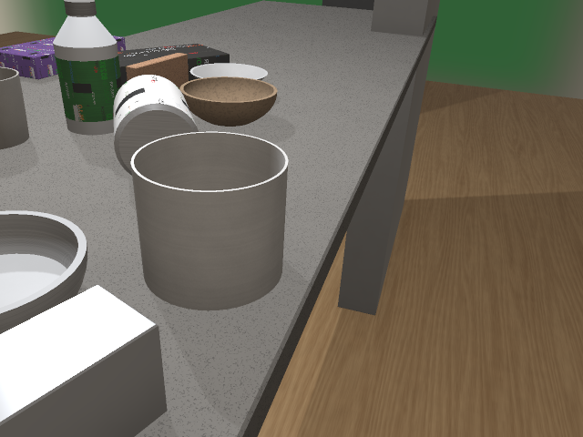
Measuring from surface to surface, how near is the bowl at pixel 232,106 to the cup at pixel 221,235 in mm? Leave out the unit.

218

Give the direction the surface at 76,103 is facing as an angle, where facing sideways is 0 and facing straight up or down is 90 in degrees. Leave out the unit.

0

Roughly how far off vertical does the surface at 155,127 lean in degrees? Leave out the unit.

0

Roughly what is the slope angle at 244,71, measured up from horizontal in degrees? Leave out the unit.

47

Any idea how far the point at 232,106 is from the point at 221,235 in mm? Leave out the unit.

314

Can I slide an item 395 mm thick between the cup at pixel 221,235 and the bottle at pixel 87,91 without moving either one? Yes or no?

No.

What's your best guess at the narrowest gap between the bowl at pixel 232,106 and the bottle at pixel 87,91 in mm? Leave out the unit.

65

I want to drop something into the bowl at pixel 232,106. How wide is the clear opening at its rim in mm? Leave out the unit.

109

